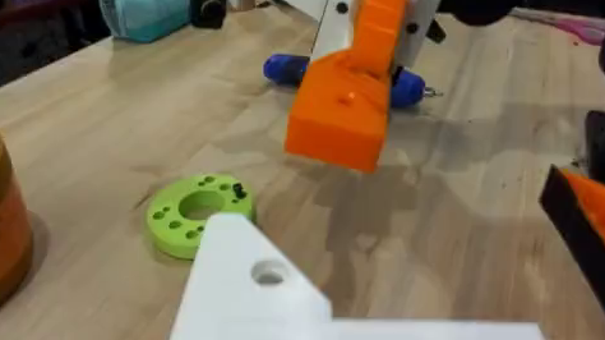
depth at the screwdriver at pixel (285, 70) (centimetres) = 59.7
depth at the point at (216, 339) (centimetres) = 9.0
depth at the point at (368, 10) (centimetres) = 21.9
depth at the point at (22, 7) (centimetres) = 143.2
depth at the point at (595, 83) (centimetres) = 61.0
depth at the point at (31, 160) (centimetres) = 49.1
